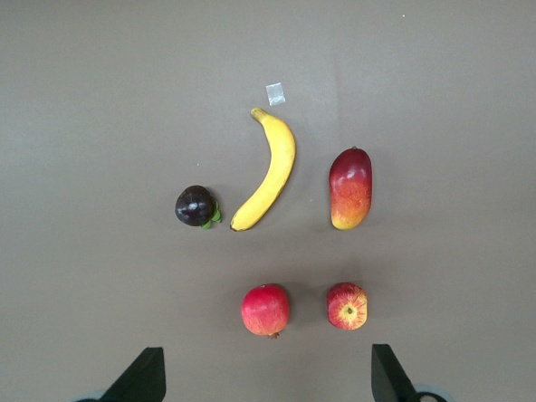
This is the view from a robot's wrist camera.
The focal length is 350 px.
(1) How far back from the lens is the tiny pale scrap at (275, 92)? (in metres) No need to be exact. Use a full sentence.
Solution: The depth of the tiny pale scrap at (275, 92) is 0.53 metres.
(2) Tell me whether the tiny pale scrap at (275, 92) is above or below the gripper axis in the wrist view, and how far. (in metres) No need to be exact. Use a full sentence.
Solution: The vertical component of the tiny pale scrap at (275, 92)'s offset from the gripper axis, in the wrist image, is 0.22 metres up.
